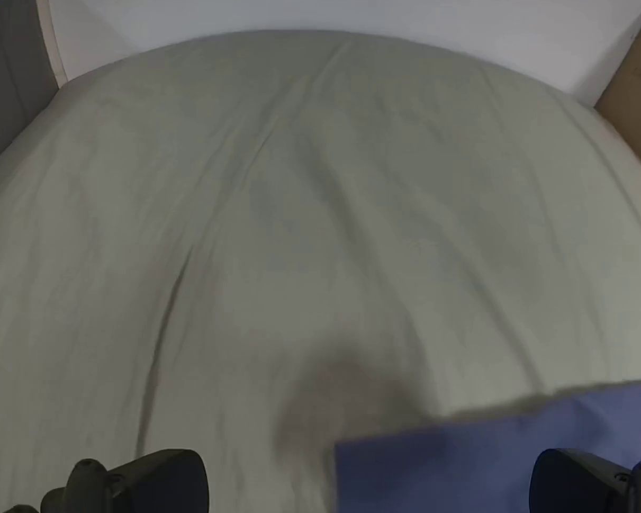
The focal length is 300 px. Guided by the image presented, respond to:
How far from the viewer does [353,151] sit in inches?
9.99

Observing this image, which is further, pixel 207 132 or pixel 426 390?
pixel 207 132

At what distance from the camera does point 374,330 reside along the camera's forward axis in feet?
0.51

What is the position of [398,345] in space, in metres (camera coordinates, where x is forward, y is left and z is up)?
(0.149, -0.040, -0.047)

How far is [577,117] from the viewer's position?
47.3cm

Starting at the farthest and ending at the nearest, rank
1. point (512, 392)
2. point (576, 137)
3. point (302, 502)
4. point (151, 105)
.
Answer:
1. point (576, 137)
2. point (151, 105)
3. point (512, 392)
4. point (302, 502)

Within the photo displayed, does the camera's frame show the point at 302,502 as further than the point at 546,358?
No

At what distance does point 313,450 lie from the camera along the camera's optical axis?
117 mm

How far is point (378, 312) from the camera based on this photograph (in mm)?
161

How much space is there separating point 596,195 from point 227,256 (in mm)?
416

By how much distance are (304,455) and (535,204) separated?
0.28 m

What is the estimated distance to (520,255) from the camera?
193 mm

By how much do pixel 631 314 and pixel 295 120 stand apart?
368 mm

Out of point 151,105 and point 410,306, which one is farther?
point 151,105

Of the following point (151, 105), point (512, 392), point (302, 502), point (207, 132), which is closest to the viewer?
point (302, 502)

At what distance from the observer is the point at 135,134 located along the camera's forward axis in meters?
0.28

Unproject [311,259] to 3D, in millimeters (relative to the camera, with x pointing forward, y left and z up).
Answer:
(182, 5, -1)

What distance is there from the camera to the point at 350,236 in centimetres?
19.4

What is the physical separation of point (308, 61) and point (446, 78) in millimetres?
219

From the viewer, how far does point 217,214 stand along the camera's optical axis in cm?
20.4

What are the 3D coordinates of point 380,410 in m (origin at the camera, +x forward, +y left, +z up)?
(0.128, -0.028, -0.073)

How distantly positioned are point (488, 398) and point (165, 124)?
37.9cm

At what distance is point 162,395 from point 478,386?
0.548 feet
